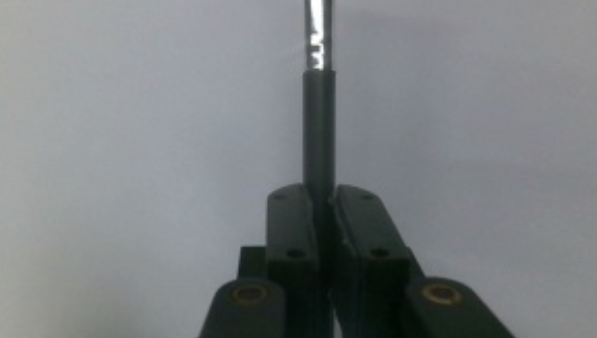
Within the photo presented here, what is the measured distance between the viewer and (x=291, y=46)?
0.493ft

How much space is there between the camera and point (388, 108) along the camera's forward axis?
13.9 cm

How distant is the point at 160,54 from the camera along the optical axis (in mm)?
158

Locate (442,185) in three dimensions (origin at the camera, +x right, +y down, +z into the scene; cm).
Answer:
(4.1, 0.5, 13.0)

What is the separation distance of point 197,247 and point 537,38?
119 mm

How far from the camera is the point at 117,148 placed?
15.1cm

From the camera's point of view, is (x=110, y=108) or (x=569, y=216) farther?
(x=110, y=108)

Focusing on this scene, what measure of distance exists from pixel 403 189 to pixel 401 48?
0.045 meters

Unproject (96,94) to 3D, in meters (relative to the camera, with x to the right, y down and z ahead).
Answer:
(-0.072, -0.026, 0.158)

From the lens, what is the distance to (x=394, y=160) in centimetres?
13.4

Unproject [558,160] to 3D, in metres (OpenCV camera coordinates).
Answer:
(0.071, -0.002, 0.127)

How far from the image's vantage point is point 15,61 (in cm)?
16.8

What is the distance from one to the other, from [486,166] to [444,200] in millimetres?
15

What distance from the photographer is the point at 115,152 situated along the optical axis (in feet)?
0.494

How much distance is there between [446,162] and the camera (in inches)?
5.18

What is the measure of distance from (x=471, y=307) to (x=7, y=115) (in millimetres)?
170

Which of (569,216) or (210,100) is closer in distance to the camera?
(569,216)

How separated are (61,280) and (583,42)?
175 mm

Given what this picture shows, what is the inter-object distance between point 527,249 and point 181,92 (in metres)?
0.116

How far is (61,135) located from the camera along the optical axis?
15.6 cm

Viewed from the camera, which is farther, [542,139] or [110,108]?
[110,108]
